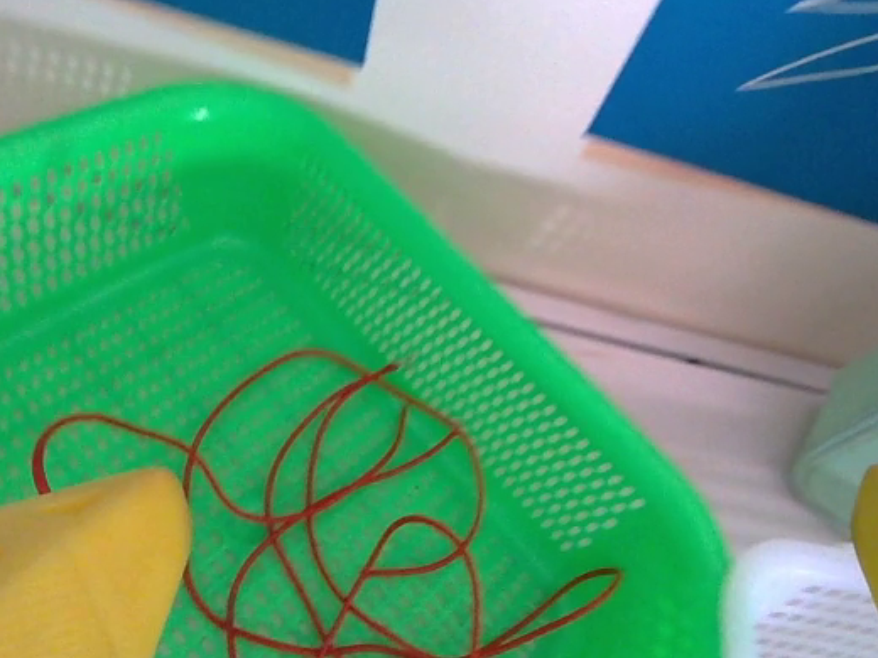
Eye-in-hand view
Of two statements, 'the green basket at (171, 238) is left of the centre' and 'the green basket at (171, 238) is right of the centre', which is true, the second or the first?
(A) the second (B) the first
(B) the first

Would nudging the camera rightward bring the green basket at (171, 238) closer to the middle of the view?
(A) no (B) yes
(A) no

